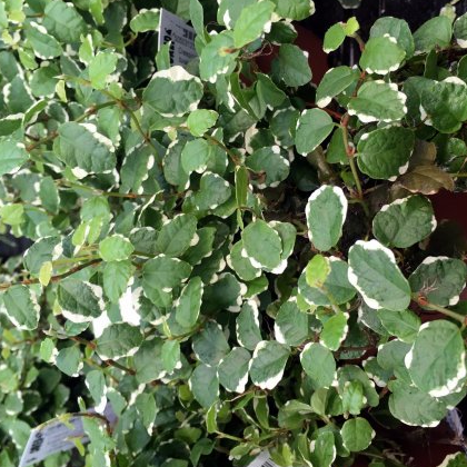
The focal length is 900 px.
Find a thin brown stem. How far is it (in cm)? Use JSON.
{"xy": [458, 316], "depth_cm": 29.6}
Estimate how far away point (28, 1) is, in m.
0.417
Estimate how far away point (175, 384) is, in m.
0.432
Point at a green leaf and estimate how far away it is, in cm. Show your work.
Position in the image: (438, 359)
Edge pixels: (436, 397), (439, 320)
Apparent span = √((439 − 436)² + (397 − 320)²) = 77 px
Actual span ≈ 2.5 cm
Depth = focal length × actual span ÷ apparent span = 900 × 2.5 ÷ 77 = 29.2 cm
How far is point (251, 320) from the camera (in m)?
0.373
